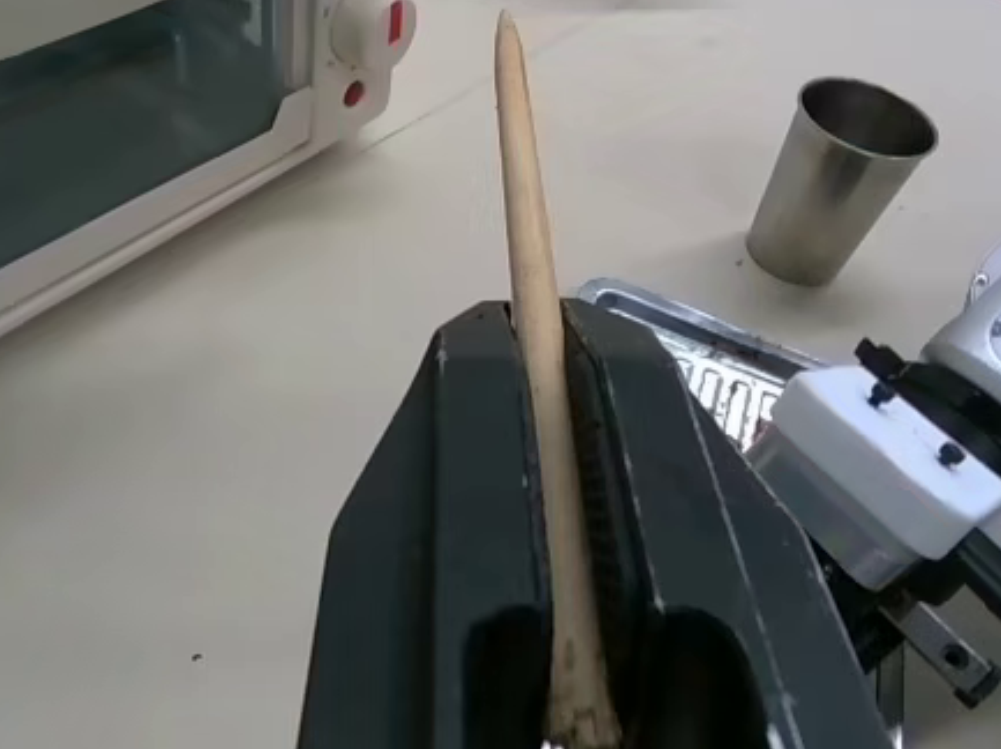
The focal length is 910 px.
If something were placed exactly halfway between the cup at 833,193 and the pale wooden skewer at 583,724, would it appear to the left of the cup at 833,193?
yes
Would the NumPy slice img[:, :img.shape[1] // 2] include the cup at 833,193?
no
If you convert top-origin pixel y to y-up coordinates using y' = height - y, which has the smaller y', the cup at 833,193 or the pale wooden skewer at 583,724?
the pale wooden skewer
